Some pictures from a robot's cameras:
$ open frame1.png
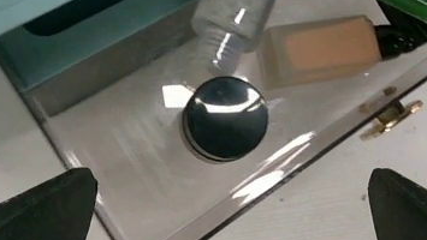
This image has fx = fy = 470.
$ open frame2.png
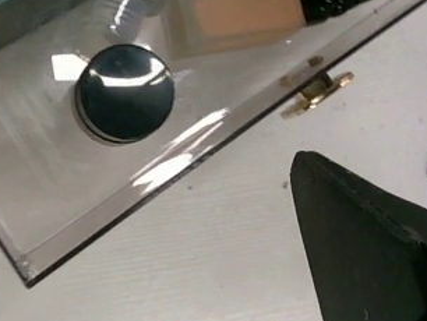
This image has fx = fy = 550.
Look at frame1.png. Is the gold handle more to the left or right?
right

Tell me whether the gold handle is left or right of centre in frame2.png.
right

